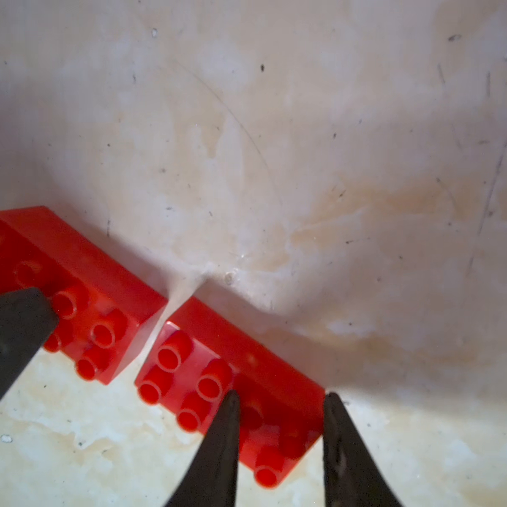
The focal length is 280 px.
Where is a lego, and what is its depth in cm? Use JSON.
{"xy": [205, 358], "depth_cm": 10.2}
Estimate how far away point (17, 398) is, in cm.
14.9
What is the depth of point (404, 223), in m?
0.095
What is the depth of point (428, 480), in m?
0.115
